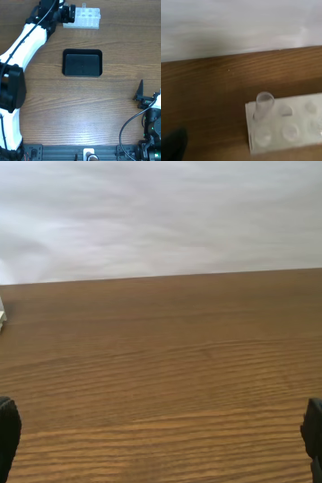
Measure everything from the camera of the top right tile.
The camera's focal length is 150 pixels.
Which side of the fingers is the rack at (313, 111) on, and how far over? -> right 6.3 centimeters
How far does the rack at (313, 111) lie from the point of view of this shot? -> 16.7 centimeters
